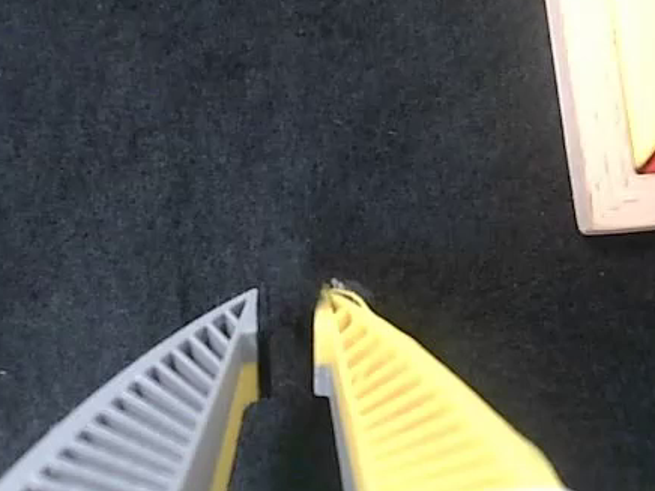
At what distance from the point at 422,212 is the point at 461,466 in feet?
0.21

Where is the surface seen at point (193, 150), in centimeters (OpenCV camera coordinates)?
(-2.9, -2.0, 14.5)

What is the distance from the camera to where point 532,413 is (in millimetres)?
138

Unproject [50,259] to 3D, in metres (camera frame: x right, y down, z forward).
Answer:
(-0.060, 0.003, 0.146)

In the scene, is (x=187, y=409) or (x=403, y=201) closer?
(x=187, y=409)

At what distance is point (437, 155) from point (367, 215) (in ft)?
0.06

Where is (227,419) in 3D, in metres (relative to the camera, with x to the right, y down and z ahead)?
(-0.015, 0.026, 0.105)

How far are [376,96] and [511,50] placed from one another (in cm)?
3.0

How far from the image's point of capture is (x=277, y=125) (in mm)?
144

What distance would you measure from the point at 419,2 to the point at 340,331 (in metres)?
0.07

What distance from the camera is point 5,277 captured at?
0.15 meters

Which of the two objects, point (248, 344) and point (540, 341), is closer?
point (248, 344)

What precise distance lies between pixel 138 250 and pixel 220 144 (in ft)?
0.09

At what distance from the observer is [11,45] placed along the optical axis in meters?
0.15

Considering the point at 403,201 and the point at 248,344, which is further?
the point at 403,201

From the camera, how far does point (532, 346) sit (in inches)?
5.46

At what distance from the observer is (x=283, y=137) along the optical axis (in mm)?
144

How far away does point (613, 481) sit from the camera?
136 millimetres

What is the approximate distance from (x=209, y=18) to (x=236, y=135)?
0.03 m

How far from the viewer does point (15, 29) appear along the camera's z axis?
0.15 metres

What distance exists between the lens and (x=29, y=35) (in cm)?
14.9
